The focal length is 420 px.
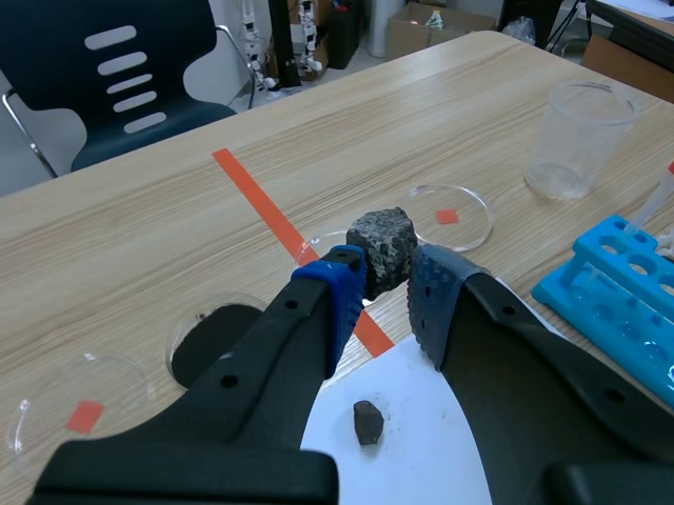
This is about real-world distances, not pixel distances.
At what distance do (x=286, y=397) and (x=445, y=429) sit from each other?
8.76 inches

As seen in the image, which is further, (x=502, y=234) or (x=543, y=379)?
(x=502, y=234)

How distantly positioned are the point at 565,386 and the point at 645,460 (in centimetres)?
1.8

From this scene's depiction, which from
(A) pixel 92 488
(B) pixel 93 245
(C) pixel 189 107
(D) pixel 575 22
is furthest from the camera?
(D) pixel 575 22

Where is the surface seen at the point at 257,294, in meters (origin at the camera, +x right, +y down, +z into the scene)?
(-0.072, 0.029, 0.357)

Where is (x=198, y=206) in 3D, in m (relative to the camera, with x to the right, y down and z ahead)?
(-0.148, -0.056, 0.430)

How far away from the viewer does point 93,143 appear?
1004mm

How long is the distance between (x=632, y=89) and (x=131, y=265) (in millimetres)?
676

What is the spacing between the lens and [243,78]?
1884 mm

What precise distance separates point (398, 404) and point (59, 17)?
971 millimetres

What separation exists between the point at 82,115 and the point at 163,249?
771 mm

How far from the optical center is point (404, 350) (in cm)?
31.9

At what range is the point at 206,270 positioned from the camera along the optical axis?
1.230ft

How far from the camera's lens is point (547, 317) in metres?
0.336

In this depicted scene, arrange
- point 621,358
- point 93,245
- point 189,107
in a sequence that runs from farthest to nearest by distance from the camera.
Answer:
point 189,107 → point 93,245 → point 621,358

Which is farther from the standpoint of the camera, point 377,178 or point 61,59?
point 61,59

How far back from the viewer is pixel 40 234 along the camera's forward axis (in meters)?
0.408

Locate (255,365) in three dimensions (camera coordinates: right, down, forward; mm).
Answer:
(-17, 21, 83)

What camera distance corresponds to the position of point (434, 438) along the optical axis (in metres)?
0.277

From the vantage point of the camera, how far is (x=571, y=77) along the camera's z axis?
0.596 m

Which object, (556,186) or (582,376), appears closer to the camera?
(582,376)

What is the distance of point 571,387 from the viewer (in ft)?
0.248

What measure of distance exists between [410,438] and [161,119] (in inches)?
42.52
